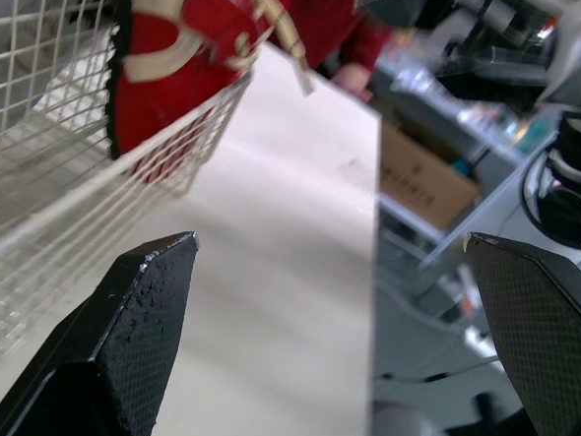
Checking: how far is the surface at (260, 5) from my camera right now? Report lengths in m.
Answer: 0.165 meters.
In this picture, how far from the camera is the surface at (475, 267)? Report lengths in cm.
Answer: 9.6 centimeters.
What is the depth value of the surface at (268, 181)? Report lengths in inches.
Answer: 13.8 inches.
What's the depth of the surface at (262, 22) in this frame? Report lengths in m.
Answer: 0.170 meters.
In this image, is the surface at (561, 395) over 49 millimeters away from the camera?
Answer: Yes.
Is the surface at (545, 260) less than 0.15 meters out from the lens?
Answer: Yes.
